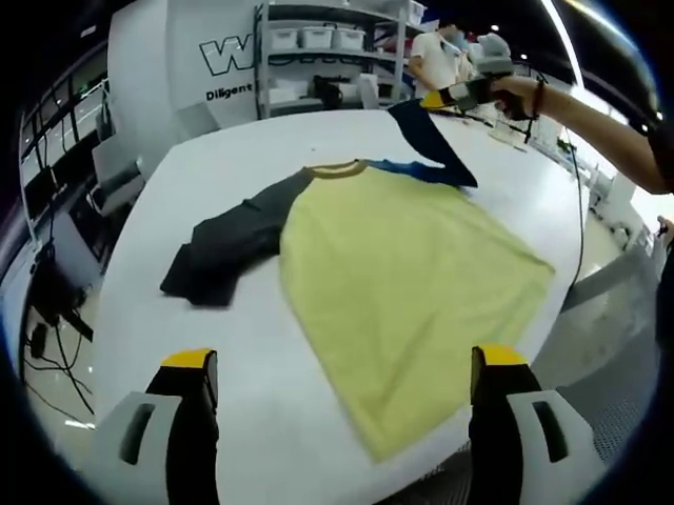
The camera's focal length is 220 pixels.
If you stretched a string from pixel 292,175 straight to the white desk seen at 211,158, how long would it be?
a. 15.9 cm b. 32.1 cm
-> b. 32.1 cm
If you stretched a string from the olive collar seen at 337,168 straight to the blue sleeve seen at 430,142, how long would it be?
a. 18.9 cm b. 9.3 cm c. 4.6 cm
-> a. 18.9 cm
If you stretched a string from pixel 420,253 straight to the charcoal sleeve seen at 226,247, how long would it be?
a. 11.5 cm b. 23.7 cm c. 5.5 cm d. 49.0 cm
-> b. 23.7 cm
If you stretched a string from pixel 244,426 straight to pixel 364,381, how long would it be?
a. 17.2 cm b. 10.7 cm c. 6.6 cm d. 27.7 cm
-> b. 10.7 cm
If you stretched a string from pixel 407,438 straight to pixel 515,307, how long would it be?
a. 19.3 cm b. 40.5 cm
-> a. 19.3 cm
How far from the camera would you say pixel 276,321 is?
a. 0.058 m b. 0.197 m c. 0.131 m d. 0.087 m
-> b. 0.197 m
